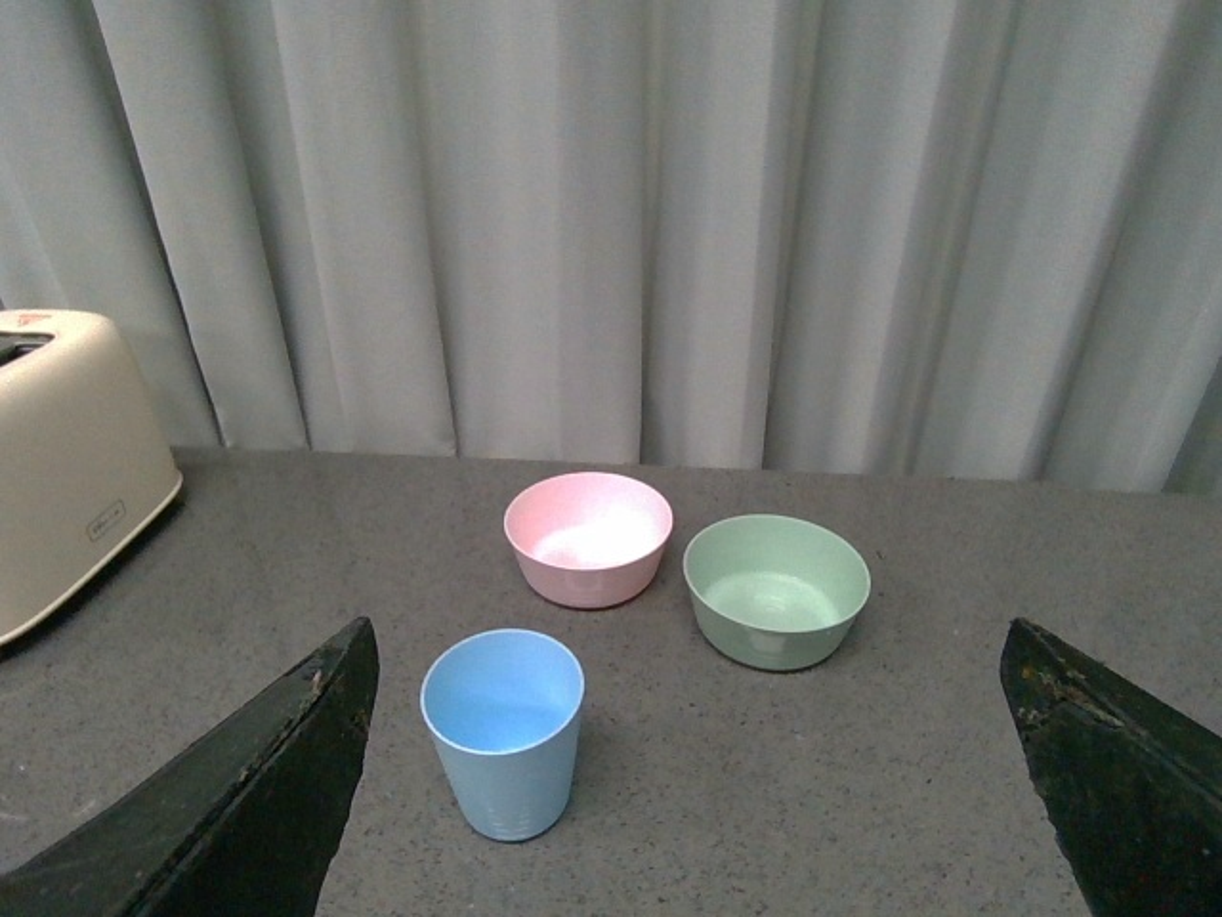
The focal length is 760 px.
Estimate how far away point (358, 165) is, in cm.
56.8
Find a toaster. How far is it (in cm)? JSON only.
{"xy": [90, 476], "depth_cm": 53.4}
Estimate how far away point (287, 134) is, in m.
0.58
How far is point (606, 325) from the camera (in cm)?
63.9
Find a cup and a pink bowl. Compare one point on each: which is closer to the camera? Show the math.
Cup: pixel (503, 692), depth ~ 40.7 cm
Pink bowl: pixel (587, 533), depth ~ 60.0 cm
Depths: 40.7 < 60.0
Closer: cup
